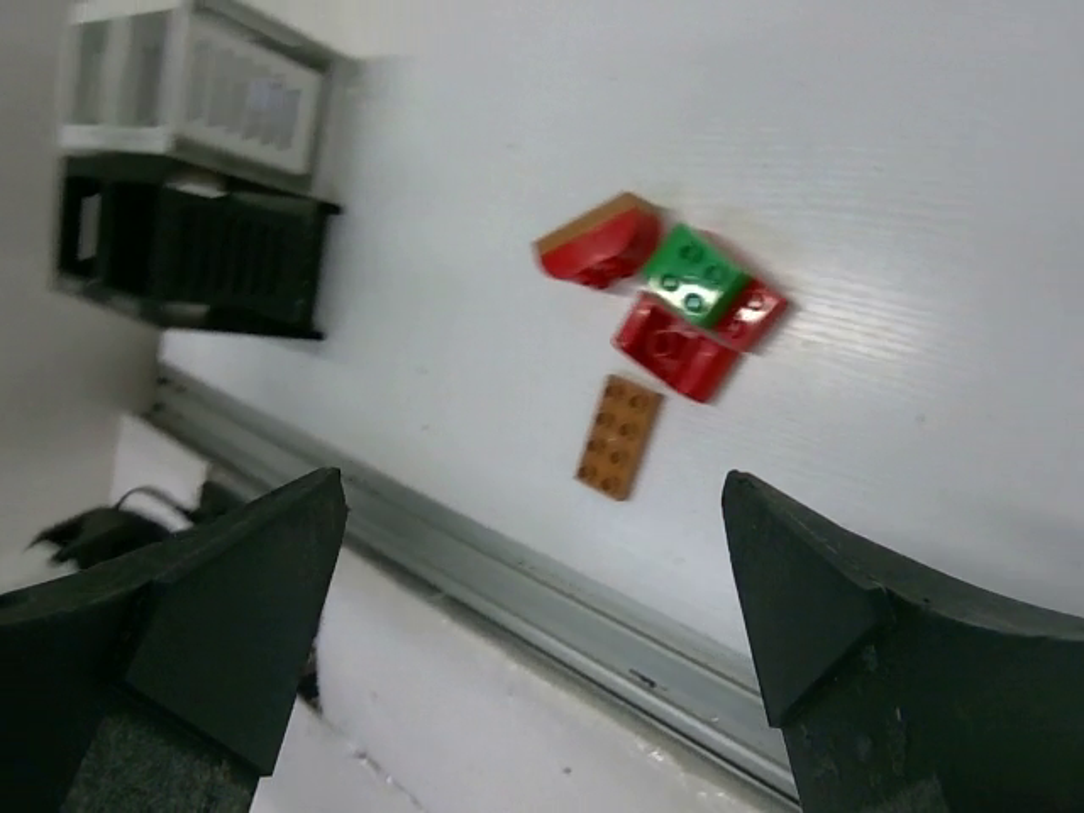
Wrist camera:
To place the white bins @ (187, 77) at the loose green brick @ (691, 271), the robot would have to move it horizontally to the right in the image.
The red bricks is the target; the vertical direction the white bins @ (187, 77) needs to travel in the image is down.
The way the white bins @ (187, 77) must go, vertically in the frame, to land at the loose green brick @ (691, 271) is down.
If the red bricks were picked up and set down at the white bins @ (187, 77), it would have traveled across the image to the left.
